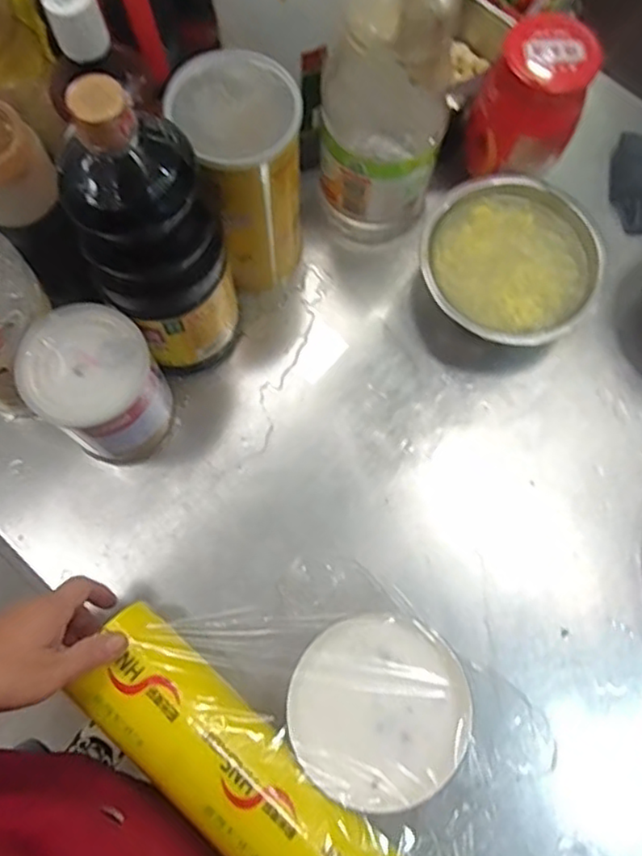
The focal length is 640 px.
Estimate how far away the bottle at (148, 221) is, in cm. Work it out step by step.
Edges: (86, 74), (205, 368)
True size: about 24.0 cm
Size in pixels = sqrt((205 - 86)^2 + (368 - 74)^2) = 317 px
Distance = focal length * true size / size in pixels = 640 * 24.0 / 317 = 48.5 cm
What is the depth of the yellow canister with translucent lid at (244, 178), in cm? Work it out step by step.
Edges: (193, 57), (287, 279)
True size: about 21.2 cm
Size in pixels = sqrt((287 - 193)^2 + (279 - 57)^2) = 241 px
Distance = focal length * true size / size in pixels = 640 * 21.2 / 241 = 56.3 cm
